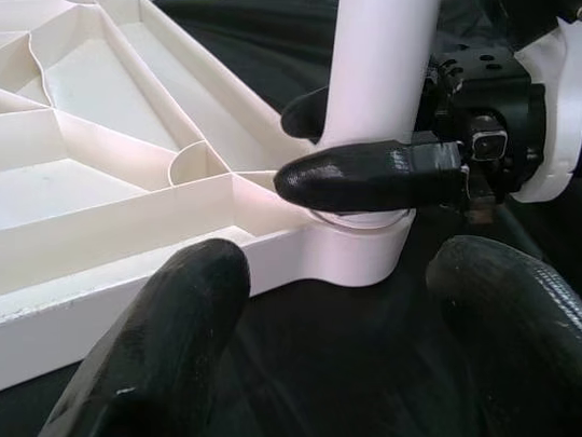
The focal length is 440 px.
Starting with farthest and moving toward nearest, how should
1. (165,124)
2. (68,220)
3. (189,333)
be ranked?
(165,124)
(68,220)
(189,333)

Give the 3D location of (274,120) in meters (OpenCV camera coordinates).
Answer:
(-0.006, -0.036, 0.164)

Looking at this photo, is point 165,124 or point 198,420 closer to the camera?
point 198,420

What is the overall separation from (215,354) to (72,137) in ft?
0.380

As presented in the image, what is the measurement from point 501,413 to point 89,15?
279 mm

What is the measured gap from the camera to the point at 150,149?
144mm

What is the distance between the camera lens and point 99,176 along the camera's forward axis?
15.9 centimetres

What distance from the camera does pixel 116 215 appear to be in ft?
0.384

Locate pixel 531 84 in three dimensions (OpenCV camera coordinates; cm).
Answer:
(7.8, -4.4, 14.1)

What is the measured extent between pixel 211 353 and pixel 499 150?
117 millimetres

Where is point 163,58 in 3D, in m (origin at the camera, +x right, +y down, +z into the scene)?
(-0.070, -0.088, 0.245)

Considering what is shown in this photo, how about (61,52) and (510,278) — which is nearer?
(510,278)

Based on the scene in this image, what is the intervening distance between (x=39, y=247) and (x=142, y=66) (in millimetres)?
115

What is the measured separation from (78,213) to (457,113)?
0.121 metres

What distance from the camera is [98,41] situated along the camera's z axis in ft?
0.848

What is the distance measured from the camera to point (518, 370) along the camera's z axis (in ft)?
0.215

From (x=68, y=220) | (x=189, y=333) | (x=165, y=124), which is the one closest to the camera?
(x=189, y=333)

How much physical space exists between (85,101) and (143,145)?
0.077 metres

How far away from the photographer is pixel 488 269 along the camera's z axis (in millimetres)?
74

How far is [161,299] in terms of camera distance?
67 millimetres

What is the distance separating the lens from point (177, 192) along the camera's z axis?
124 millimetres

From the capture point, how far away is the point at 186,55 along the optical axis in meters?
0.231

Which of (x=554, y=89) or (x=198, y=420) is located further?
(x=554, y=89)
